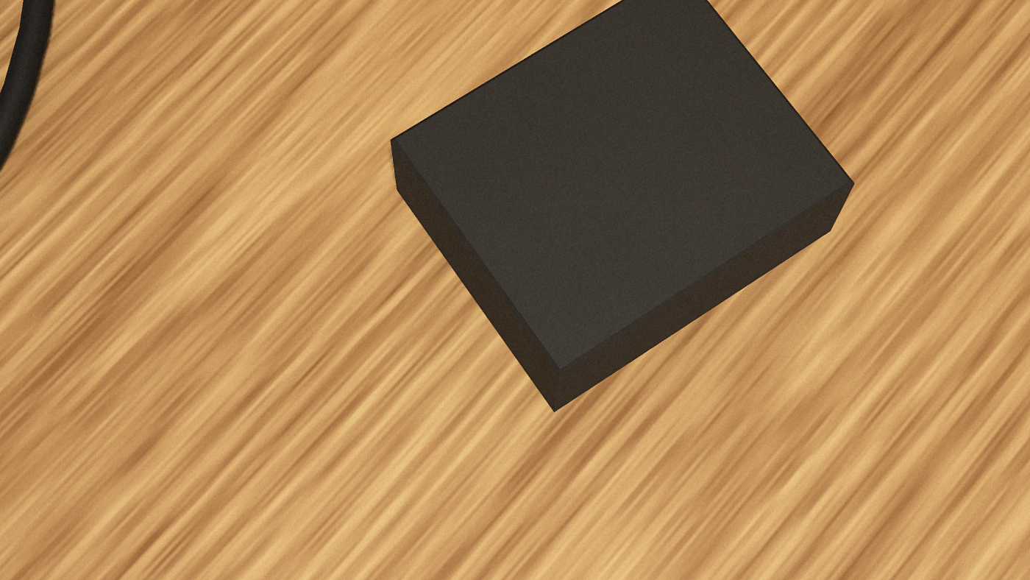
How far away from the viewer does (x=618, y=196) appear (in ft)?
1.091

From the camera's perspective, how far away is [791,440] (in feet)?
1.130

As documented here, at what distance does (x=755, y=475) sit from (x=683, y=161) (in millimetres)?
64

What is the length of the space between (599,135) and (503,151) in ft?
0.063

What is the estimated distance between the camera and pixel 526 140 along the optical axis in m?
0.336

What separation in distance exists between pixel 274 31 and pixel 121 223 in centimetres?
5.4

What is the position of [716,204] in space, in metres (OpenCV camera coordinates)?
(0.039, -0.017, 0.332)

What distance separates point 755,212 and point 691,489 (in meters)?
0.057

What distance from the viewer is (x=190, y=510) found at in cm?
33.8

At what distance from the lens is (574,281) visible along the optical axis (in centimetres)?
32.6

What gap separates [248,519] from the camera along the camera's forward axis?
0.337m

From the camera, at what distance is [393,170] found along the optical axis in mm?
363

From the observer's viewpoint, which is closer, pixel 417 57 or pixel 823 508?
pixel 823 508

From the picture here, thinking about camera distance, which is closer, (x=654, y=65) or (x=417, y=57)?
(x=654, y=65)

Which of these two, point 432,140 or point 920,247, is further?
point 920,247

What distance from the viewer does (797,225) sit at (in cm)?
33.6

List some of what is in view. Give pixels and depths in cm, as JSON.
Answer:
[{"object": "box", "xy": [617, 188], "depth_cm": 33.3}]

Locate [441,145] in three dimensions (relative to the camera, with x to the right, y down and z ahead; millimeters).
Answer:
(-14, -28, 336)
